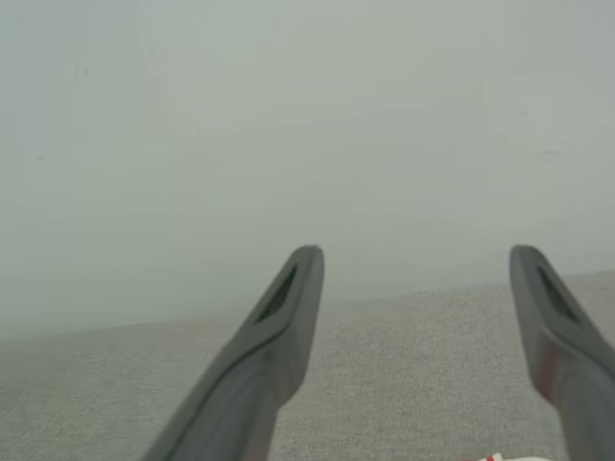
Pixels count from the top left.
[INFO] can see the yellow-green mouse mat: NO
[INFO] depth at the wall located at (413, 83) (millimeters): 534
